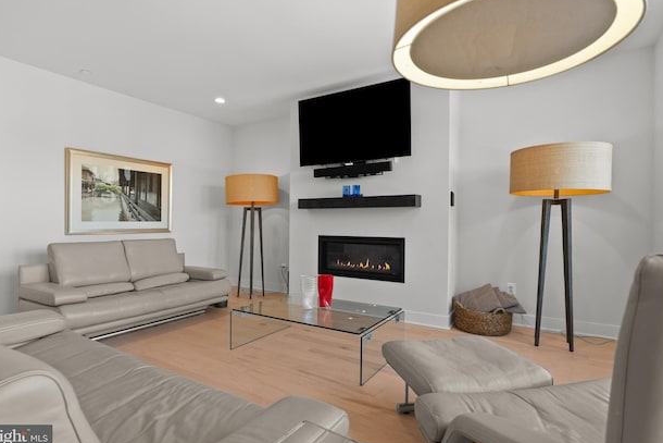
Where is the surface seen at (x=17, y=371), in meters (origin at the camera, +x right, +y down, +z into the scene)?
(-0.50, 0.24, 0.56)

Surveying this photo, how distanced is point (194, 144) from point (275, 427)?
187 inches

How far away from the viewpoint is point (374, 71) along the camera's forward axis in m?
3.53

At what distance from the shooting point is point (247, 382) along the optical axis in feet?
7.33

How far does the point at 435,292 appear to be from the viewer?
351 centimetres

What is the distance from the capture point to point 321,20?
2666mm

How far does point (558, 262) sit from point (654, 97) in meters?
1.56

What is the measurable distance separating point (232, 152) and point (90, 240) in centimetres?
241

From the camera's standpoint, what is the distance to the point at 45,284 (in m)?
2.96

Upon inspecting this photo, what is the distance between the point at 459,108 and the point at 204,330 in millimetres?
3372

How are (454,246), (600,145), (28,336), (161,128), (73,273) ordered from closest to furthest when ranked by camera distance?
(28,336) < (600,145) < (73,273) < (454,246) < (161,128)

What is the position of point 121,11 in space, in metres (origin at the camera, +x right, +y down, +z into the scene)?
(-1.52, -1.52, 2.53)

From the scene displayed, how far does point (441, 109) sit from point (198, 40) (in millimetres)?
2298

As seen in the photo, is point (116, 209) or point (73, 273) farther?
point (116, 209)

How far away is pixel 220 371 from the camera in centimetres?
239

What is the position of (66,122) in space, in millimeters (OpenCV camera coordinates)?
(-2751, -1029, 3638)

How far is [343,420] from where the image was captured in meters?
1.01

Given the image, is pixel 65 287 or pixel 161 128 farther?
pixel 161 128

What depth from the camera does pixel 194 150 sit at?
499cm

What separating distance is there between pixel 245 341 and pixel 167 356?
60 centimetres

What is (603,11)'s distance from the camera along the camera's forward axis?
98cm

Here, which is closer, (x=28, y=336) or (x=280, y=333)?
(x=28, y=336)

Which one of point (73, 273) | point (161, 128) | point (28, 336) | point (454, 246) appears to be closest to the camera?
point (28, 336)
